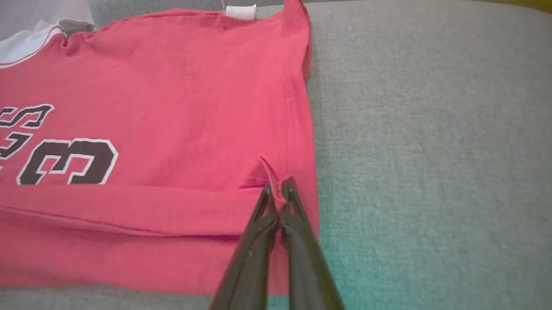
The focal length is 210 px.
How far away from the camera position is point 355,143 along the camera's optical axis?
0.143 m

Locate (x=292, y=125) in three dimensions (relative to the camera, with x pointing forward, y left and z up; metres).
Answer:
(0.132, -0.010, 0.029)

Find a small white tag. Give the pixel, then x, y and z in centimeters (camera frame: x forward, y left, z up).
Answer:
(241, 12), at (19.1, 3.2, 14.6)

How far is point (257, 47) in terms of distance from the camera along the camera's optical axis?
17.8 centimetres

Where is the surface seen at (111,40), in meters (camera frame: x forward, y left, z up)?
(0.189, 0.153, 0.122)

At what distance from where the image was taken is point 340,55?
17.3 centimetres

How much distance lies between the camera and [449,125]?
0.143 metres

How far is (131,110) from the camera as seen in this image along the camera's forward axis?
0.159 metres

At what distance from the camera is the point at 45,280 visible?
0.124 metres

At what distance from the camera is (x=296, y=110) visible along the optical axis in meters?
0.135

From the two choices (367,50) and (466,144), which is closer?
(466,144)

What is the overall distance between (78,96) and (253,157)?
167mm

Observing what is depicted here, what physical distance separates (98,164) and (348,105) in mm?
180

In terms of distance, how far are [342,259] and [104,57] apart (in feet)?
0.850

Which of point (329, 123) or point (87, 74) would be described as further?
point (87, 74)

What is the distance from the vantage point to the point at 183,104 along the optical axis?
6.19 inches

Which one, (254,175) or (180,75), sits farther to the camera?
(180,75)

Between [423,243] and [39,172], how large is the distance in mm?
259
